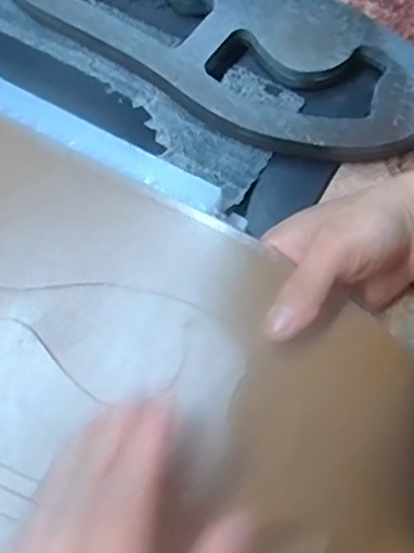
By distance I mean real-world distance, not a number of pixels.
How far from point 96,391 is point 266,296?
0.094 meters

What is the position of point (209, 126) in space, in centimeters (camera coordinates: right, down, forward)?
(0.2, -9.5, 41.0)

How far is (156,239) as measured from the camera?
33.3 cm

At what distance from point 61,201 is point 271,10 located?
0.612 feet

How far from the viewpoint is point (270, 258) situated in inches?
12.76

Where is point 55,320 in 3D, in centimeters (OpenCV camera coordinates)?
(-7.6, 2.2, 32.8)

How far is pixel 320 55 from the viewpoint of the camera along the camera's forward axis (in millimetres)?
402

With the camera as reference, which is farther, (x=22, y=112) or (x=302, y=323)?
(x=22, y=112)

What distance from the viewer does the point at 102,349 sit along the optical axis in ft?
1.057

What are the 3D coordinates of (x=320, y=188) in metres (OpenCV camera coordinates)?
(0.070, -0.054, 0.399)

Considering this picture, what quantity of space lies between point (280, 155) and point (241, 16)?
0.307 feet

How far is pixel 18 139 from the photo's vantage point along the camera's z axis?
36.4cm

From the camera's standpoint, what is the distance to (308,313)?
0.303 meters

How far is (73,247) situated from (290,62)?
0.181 meters

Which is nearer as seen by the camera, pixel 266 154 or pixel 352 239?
pixel 352 239

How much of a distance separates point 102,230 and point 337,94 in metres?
0.185

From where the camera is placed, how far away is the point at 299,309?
11.96 inches

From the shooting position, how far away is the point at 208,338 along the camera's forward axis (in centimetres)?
31.6

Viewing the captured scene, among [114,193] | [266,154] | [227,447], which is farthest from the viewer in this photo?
[266,154]

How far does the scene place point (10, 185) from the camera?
0.356 metres

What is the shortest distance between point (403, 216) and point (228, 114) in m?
0.130

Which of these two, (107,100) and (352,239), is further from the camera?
(107,100)

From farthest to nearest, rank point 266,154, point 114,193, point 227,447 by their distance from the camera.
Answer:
point 266,154 > point 114,193 > point 227,447
